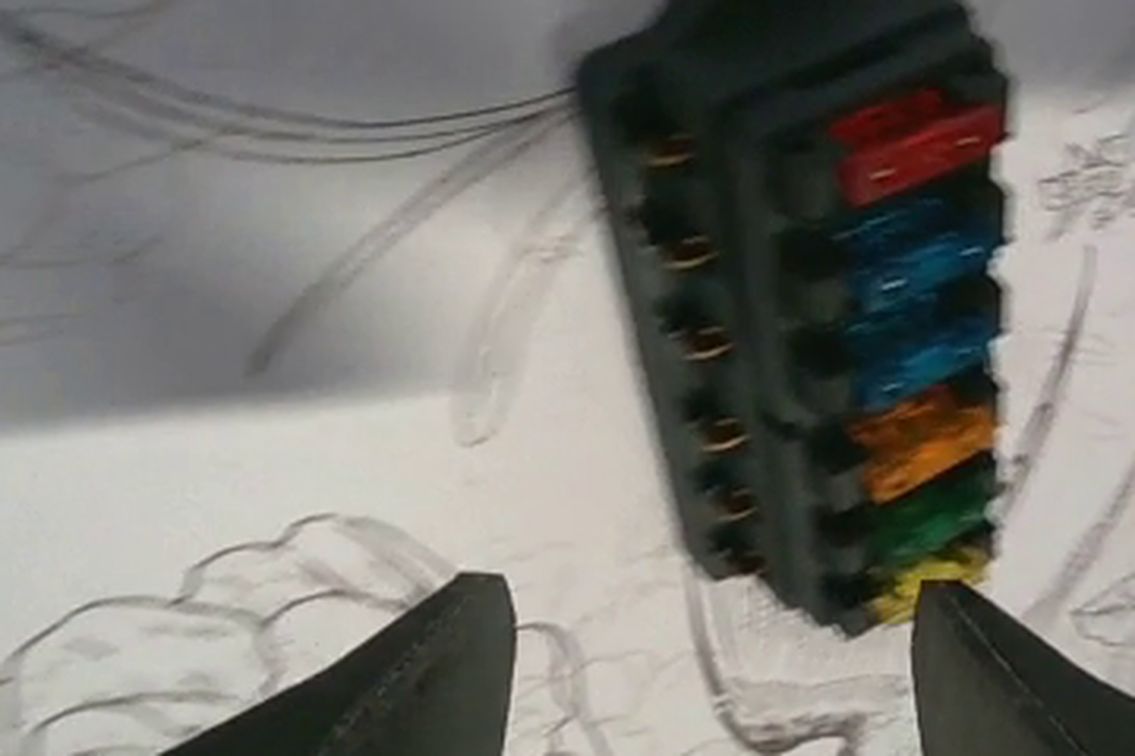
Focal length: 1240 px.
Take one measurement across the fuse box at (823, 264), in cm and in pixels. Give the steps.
Physical size ≈ 5.2 cm
Edge pixels: (627, 310), (1008, 221)
Size in pixels = √((1008 − 627)² + (310 − 221)²) = 391 px
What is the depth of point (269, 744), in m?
0.092
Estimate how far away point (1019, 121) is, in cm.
19.1
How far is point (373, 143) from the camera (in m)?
0.142
